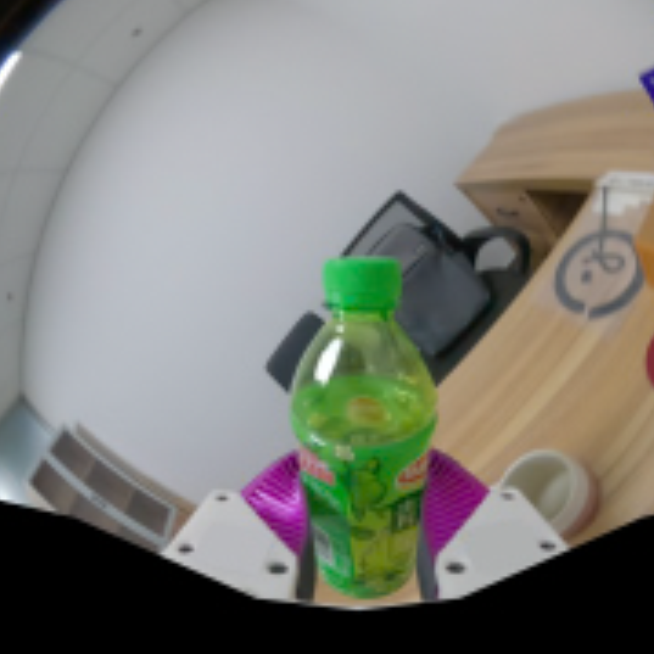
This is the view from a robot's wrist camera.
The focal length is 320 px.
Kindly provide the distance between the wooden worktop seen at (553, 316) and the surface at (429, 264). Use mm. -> 650 mm
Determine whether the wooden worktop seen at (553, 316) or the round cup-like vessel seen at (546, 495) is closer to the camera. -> the round cup-like vessel
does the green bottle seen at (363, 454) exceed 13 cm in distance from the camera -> no
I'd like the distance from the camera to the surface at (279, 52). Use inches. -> 44.0 in
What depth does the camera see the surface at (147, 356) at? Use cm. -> 166.1 cm
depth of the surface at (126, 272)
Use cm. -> 148.6 cm
